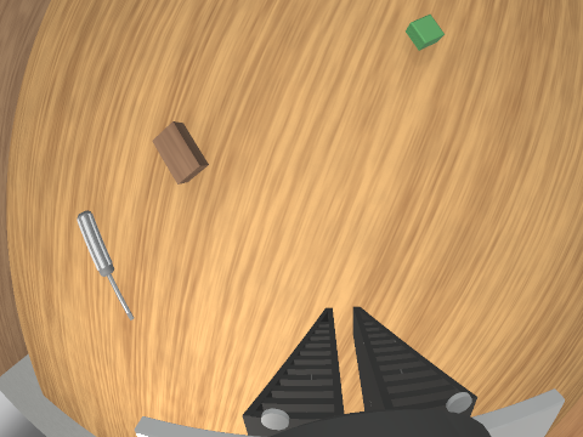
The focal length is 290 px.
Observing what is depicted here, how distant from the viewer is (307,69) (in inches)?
9.07

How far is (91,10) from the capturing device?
243 mm

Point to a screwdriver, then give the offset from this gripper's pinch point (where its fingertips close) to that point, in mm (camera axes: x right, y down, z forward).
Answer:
(100, 253), offset (-246, -3, 172)

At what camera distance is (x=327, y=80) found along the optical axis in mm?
230

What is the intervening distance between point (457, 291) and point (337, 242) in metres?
0.137

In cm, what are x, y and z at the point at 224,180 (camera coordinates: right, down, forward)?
(-6.3, -3.5, 26.3)

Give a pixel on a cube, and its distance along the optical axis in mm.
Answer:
[424,32], 187 mm

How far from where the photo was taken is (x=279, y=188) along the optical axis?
257 mm

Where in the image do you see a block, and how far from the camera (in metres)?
(180, 152), 0.243 metres

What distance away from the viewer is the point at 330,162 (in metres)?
0.245

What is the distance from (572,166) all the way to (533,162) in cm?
6.3

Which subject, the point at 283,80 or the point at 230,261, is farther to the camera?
the point at 230,261

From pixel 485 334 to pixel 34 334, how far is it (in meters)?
0.766

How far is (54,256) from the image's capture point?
0.327m

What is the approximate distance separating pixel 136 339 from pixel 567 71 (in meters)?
0.620

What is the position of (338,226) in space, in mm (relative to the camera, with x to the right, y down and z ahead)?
(42, 7, 257)

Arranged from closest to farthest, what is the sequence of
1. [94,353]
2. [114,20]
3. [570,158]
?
1. [570,158]
2. [114,20]
3. [94,353]

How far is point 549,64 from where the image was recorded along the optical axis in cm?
18.4

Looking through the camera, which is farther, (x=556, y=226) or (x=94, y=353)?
(x=94, y=353)

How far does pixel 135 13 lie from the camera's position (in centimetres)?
23.8
